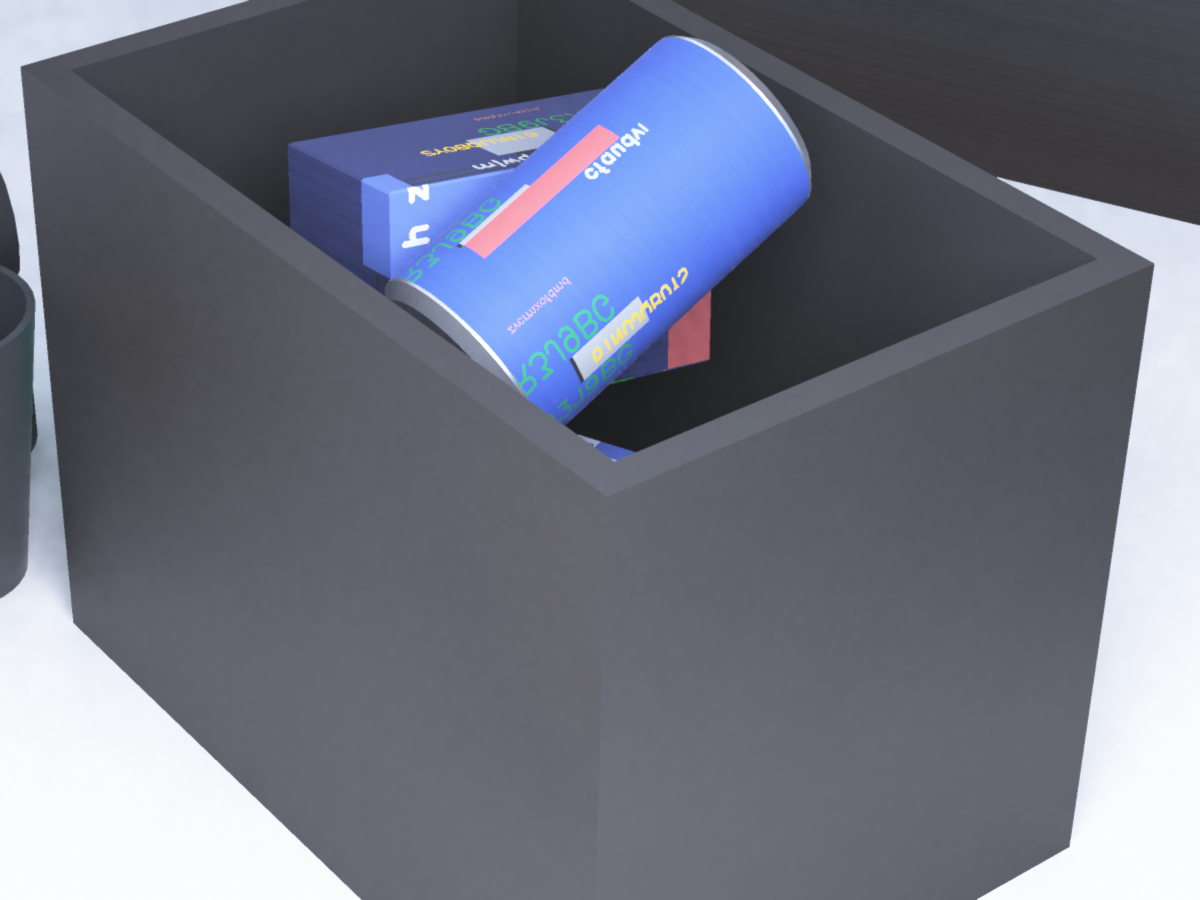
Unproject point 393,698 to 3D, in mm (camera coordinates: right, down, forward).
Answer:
(-61, 73, 867)

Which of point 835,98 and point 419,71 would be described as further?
point 419,71

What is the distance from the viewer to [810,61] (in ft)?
4.77

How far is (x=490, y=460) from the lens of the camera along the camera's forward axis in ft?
2.54

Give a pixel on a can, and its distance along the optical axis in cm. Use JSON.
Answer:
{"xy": [613, 226], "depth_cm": 84.2}

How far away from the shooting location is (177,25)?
3.141 feet

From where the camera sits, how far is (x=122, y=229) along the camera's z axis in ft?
2.98

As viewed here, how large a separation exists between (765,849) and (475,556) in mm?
130

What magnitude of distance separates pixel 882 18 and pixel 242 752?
60.8 cm

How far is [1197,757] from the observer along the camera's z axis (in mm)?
1002

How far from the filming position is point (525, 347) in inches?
32.76

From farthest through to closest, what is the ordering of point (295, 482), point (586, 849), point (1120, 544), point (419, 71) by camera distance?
point (1120, 544) > point (419, 71) > point (295, 482) > point (586, 849)

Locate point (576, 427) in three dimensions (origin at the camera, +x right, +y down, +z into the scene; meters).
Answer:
(-0.009, -0.008, 1.097)

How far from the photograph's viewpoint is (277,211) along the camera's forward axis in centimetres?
100.9

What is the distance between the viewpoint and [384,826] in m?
0.90

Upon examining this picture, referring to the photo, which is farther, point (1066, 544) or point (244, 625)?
point (244, 625)

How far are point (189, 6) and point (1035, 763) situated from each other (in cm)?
73.3

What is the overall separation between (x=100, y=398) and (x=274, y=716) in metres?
0.12
